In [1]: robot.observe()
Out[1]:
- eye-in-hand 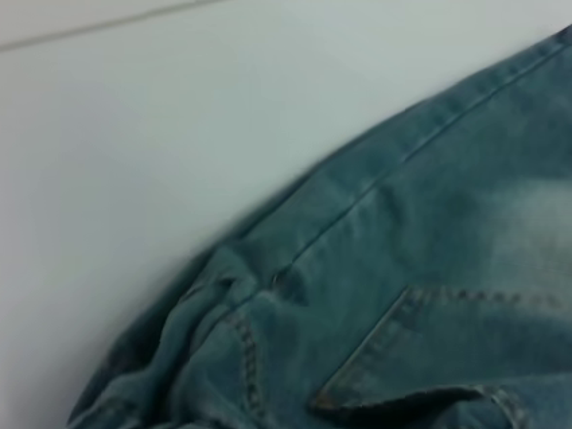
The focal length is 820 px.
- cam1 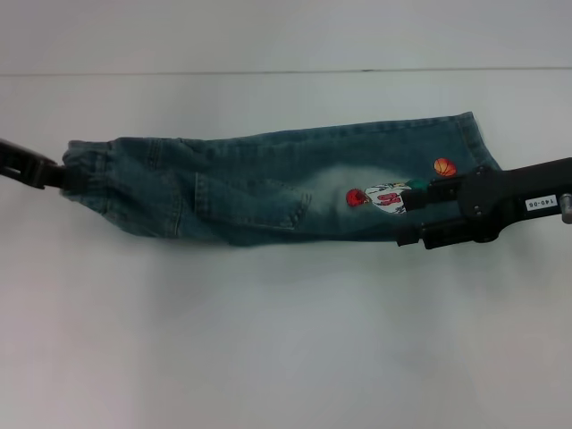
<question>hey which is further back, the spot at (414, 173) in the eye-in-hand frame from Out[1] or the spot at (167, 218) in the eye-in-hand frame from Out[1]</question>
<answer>The spot at (414, 173) in the eye-in-hand frame from Out[1].</answer>
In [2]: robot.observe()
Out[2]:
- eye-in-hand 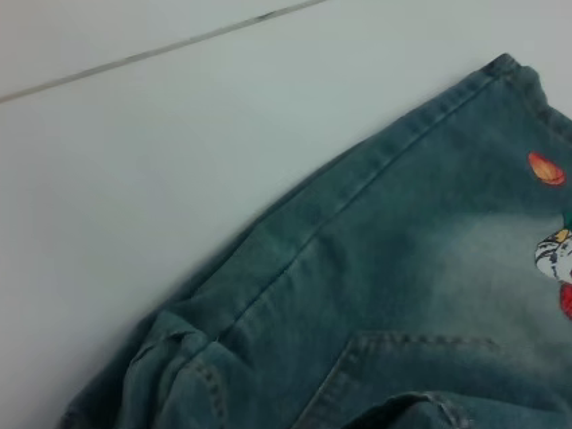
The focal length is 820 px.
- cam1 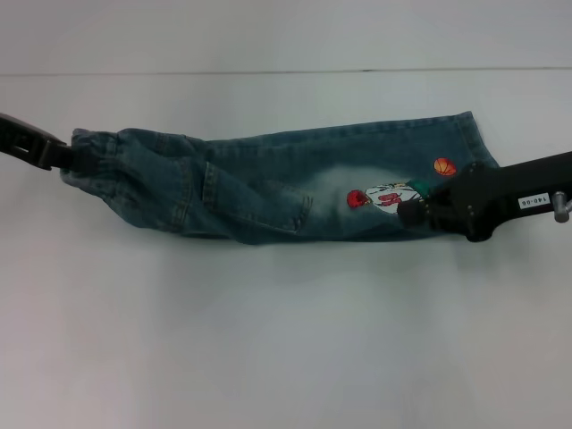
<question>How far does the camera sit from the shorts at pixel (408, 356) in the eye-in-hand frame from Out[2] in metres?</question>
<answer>Around 0.388 m.</answer>
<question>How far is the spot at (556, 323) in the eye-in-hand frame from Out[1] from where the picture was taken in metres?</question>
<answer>Around 0.384 m.</answer>
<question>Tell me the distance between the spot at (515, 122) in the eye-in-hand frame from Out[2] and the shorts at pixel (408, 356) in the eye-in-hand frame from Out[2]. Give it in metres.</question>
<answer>Around 0.221 m.</answer>
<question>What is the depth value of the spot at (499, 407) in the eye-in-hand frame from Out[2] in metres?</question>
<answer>Around 0.376 m.</answer>
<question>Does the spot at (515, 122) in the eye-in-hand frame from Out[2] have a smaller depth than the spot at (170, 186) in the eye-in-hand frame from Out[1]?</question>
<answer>No.</answer>
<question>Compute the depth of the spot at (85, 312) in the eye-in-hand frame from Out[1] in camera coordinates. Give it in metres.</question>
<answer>Around 0.327 m.</answer>
